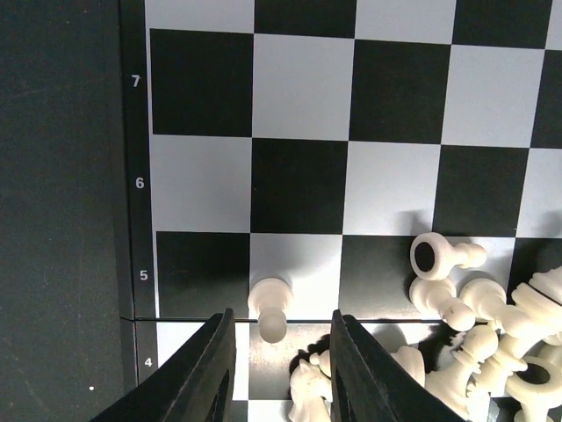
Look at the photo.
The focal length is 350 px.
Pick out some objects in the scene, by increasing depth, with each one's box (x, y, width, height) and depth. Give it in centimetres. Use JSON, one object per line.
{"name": "white chess piece", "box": [410, 232, 76, 48], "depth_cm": 10.9}
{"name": "white chess piece", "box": [474, 268, 88, 128], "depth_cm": 11.0}
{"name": "black and white chessboard", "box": [121, 0, 441, 422], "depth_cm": 11.3}
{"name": "white chess piece", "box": [248, 278, 46, 66], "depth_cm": 11.5}
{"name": "white chess piece", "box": [409, 278, 66, 53], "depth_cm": 11.5}
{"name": "white chess piece", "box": [390, 346, 36, 40], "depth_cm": 11.5}
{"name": "white chess pawn", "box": [425, 325, 73, 94], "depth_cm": 11.6}
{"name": "white chess piece", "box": [458, 278, 75, 60], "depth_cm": 11.6}
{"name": "white chess piece", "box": [505, 356, 57, 66], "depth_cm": 11.7}
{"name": "white chess piece", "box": [309, 349, 22, 29], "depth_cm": 12.0}
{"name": "white chess piece", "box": [289, 359, 44, 63], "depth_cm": 12.1}

